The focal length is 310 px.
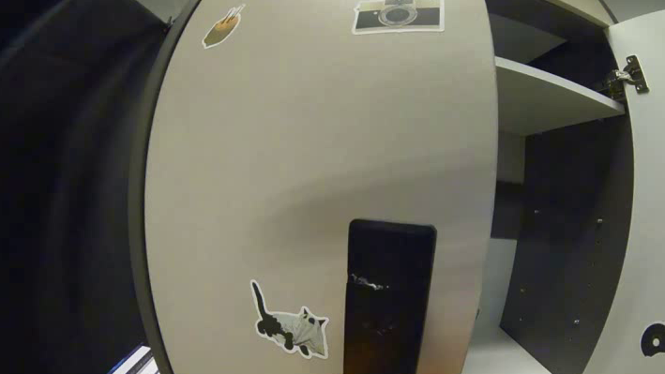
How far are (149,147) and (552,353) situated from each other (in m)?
0.601

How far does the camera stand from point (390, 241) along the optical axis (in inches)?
3.57

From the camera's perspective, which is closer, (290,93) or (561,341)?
(290,93)

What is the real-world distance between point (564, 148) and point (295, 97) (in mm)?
446

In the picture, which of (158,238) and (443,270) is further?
(158,238)

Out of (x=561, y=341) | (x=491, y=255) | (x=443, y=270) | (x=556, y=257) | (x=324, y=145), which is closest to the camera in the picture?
(x=443, y=270)

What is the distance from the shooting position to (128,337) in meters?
0.646

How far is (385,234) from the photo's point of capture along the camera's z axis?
9.1 centimetres

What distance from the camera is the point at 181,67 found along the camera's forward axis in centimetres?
22.2

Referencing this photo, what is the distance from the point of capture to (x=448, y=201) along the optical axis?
0.118 metres

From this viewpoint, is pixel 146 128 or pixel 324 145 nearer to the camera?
pixel 324 145

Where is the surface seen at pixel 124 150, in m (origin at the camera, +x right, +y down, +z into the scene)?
(-0.628, -0.165, 0.751)

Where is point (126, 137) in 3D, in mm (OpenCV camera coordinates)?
(-628, -211, 756)

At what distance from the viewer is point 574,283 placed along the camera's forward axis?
0.307 metres

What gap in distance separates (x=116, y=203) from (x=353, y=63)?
0.875m

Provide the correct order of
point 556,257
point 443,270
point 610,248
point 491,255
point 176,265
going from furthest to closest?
point 491,255, point 556,257, point 610,248, point 176,265, point 443,270

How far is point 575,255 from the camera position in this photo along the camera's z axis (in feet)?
1.048

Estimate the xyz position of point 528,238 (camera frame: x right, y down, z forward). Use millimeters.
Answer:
(360, 92, 462)

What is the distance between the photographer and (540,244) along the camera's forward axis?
0.417 meters

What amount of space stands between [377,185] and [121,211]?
88.4 centimetres

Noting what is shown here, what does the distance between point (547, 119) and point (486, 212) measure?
0.397 meters

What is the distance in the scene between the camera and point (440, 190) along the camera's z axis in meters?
0.120
